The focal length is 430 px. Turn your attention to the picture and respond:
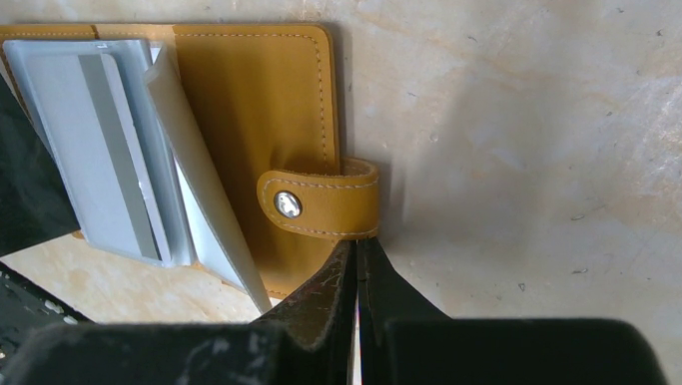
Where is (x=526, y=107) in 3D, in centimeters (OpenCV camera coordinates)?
(4.9, -2.3, 11.1)

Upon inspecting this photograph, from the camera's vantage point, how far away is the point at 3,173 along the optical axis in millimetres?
194

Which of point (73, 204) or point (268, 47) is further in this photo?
point (73, 204)

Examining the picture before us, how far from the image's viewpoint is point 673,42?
0.091 meters

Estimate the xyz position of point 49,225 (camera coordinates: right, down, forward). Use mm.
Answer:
(-134, 15, 207)

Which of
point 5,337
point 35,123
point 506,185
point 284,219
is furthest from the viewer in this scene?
point 5,337

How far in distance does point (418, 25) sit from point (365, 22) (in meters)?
0.016

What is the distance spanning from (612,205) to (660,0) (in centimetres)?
5.1

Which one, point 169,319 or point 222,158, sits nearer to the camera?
point 222,158

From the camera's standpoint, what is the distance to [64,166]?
0.196m

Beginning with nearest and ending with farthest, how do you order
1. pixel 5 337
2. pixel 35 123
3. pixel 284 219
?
pixel 284 219, pixel 35 123, pixel 5 337

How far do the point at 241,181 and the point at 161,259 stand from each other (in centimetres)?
6.0

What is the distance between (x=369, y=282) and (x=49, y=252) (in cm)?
24.0

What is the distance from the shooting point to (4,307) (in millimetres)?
316

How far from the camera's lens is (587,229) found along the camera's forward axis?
0.116 metres

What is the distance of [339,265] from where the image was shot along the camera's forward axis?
0.110 metres

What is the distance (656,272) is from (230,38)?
0.143 meters

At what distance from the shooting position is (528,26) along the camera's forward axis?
0.337 ft

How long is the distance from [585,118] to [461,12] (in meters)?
0.042

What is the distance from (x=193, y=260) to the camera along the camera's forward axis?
0.187 meters

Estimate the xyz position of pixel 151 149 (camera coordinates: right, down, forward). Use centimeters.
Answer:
(-7.1, -1.7, 16.8)

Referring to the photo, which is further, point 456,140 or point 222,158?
point 222,158

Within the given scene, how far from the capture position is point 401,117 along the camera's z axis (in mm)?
128
